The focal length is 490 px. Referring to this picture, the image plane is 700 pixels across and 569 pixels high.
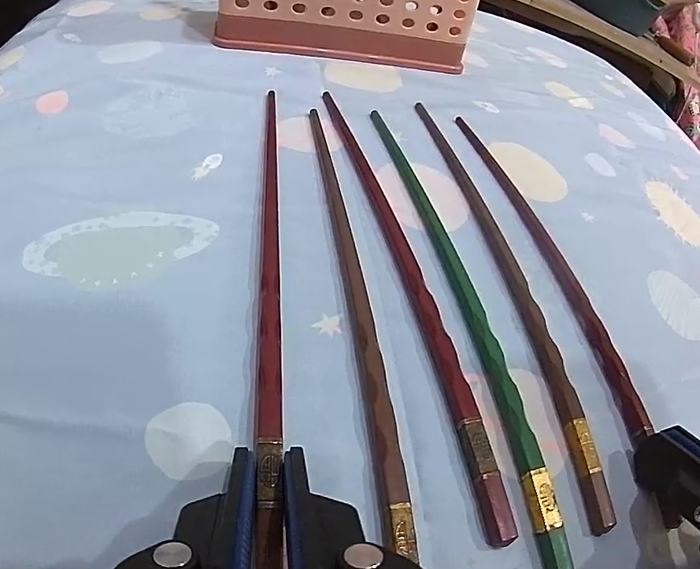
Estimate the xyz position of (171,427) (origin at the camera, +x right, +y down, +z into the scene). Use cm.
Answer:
(-4.9, 4.0, 12.4)

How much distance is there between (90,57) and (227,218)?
0.635ft

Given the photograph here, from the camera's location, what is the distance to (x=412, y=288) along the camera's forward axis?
6.93 inches

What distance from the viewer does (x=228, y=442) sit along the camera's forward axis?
0.126 meters

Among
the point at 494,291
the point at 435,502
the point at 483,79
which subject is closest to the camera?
the point at 435,502

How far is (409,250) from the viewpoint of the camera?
0.187m

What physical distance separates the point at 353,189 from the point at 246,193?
0.047m

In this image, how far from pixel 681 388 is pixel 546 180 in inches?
5.29

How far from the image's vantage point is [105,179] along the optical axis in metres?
0.186

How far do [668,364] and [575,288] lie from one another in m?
0.059

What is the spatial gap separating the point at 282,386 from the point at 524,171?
0.632 ft

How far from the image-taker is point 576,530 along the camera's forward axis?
0.420ft

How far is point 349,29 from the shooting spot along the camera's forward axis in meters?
0.302

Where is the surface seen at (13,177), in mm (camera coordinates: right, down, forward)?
(-149, -53, 178)

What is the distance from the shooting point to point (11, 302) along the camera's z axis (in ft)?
0.451

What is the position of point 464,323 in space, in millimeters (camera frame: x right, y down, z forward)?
(42, 13, 173)

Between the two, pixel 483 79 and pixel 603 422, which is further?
pixel 483 79

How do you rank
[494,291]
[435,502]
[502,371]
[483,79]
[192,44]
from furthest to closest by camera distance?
[483,79], [192,44], [494,291], [502,371], [435,502]

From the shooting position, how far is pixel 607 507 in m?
0.131

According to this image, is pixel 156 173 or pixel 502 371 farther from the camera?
pixel 156 173

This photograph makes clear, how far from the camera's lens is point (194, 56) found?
0.280m

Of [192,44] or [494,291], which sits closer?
[494,291]

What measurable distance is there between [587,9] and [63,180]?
37.06 inches
